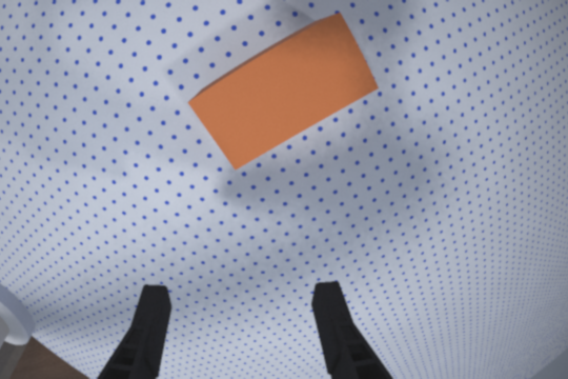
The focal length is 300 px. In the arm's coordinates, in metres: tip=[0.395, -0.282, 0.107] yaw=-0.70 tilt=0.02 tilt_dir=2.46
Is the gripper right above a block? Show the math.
Block: at (284, 90)
Where the gripper would land: (242, 196)
Offset right in the image ≈ 0.016 m
Offset up in the image ≈ 0.065 m
Image right, in the arm's axes = (cos(yaw), sin(yaw)) = (cos(-0.70), sin(-0.70)) = (0.765, -0.644)
Image up, in the arm's axes = (-sin(yaw), cos(yaw)) = (0.644, 0.765)
Move = offset right · image right + offset up · image up = 0.016 · (0.765, -0.644) + 0.065 · (0.644, 0.765) = (0.054, 0.039) m
New position = tip + move = (0.395, -0.282) + (0.054, 0.039) = (0.449, -0.243) m
Distance to move = √(0.054² + 0.039²) = 0.067 m
Lined up (within 0.02 m)? 0.067 ≥ 0.02, so no
